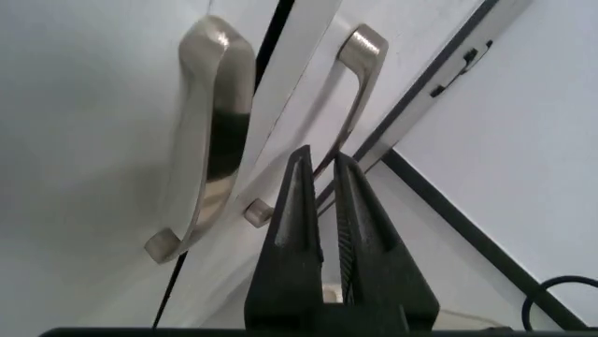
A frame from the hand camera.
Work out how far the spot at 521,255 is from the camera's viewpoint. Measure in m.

Approx. 0.871 metres.

